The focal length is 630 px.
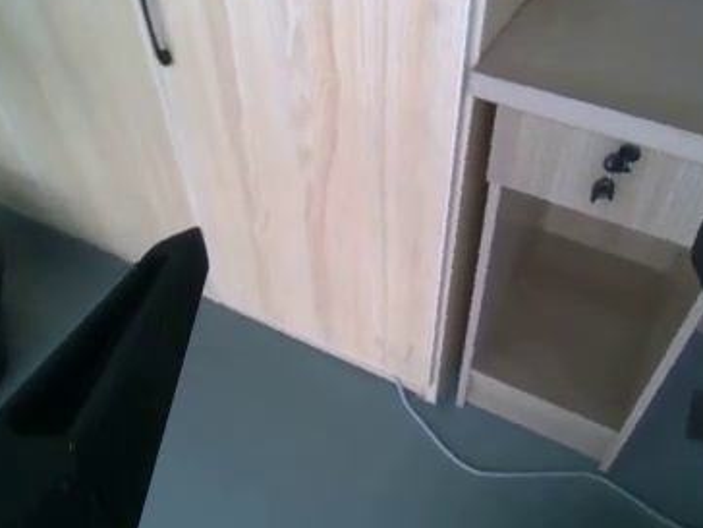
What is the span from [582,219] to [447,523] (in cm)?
54.9

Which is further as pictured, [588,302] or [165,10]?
[588,302]

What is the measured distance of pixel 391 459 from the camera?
3.267ft

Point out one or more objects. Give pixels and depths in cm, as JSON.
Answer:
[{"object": "open cubby", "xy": [561, 329], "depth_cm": 101.2}, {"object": "cabinet door", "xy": [331, 124], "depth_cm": 73.0}, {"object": "small drawer", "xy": [620, 176], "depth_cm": 60.7}]

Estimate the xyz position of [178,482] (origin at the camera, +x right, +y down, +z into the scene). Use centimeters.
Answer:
(-26.3, 33.4, 98.9)

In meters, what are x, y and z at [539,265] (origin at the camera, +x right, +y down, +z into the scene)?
(0.327, 0.004, 1.092)

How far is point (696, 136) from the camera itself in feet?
1.766

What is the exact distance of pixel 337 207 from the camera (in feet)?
2.676

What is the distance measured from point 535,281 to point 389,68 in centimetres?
55.6

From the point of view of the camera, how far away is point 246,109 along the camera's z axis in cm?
77.8

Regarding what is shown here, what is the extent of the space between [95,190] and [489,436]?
75.7 cm

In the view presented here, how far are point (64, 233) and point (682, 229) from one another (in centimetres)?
106.9

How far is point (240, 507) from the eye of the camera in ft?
3.154

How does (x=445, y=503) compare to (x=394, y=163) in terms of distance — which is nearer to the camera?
(x=394, y=163)

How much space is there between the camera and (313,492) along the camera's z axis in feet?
3.185

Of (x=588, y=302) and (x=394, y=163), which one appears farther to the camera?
(x=588, y=302)

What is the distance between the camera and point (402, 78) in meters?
0.645

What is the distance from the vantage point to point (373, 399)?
3.479ft
